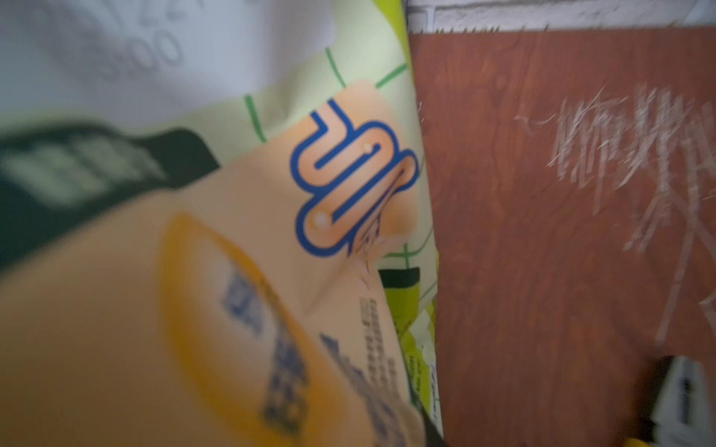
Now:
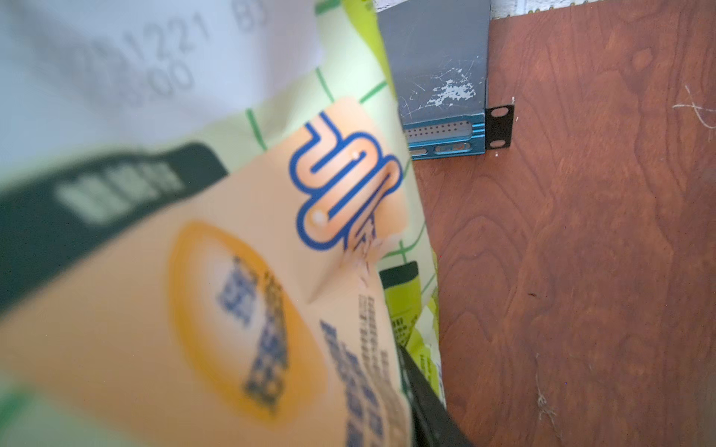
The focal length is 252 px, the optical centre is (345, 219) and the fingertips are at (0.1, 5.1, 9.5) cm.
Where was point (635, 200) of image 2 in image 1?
[488, 181]
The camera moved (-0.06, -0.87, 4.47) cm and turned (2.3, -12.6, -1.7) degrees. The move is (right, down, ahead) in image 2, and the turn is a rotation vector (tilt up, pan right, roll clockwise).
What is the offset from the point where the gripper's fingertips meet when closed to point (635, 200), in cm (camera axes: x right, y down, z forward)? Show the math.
Match in image 1: (488, 181)
Lens distortion: small
Corrected for the turn = (488, 181) rotated by (-2.3, 12.6, 1.7) degrees = (573, 192)
Disparity in x = 573 - 635 = -62 px
Pixels from centre = 573 - 345 = 228 px
Depth = (focal length · move right - pixels from centre · move ahead) / disparity = (252 · (-0.06) - 228 · 4.47) / (-62) = (-15.12 - 1019.16) / (-62) = -1034.28 / (-62) = 16.7 cm
Right of the camera ≈ 19.4 cm
Down from the camera ≈ -1.2 cm
Offset = (right, down, depth) - fingertips = (19.4, -1.2, 16.7) - (0.1, 5.1, 9.5) = (19.3, -6.3, 7.2) cm
Between the fingers? no
